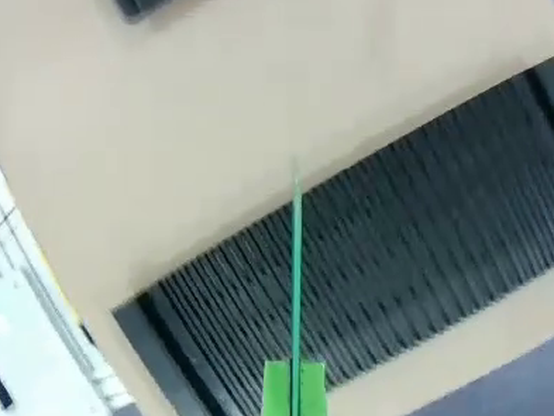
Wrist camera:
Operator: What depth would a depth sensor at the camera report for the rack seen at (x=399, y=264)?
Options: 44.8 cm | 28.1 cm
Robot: 44.8 cm
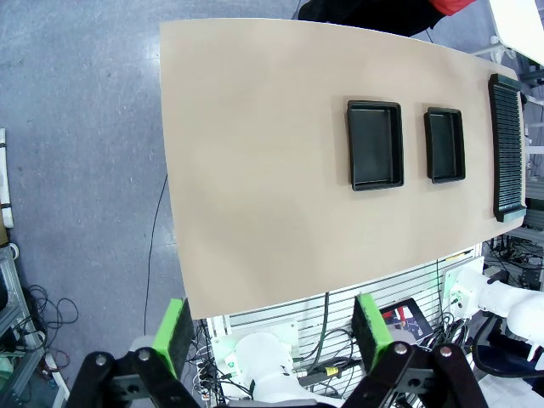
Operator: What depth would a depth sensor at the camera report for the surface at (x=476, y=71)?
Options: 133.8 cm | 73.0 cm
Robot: 73.0 cm
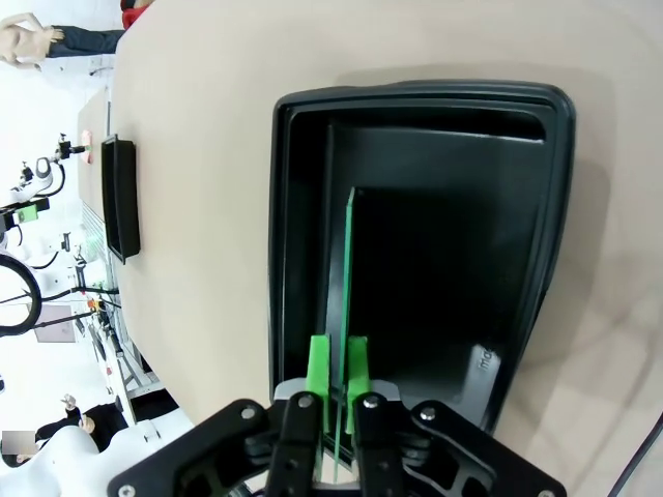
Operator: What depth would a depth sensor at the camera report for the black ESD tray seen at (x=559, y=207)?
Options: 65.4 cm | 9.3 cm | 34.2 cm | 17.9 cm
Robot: 9.3 cm
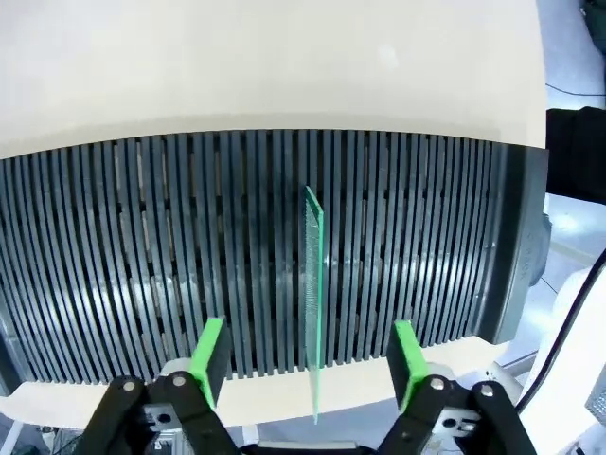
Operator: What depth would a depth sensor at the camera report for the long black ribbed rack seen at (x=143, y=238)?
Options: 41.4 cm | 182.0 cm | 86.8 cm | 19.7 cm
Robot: 19.7 cm
